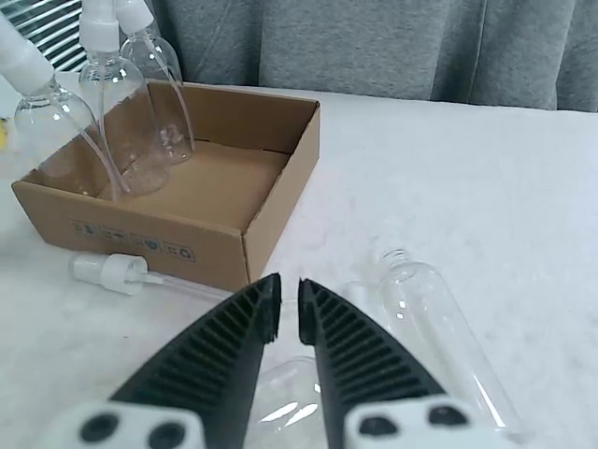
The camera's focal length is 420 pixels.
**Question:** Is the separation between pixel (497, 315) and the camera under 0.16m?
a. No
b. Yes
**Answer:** a

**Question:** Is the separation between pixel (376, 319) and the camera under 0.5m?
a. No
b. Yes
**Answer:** b

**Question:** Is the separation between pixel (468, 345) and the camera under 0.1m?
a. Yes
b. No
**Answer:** b

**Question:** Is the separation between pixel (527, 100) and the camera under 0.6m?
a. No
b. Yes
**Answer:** b

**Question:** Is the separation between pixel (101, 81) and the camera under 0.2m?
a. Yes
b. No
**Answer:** b

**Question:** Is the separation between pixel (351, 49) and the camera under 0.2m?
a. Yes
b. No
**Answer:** b

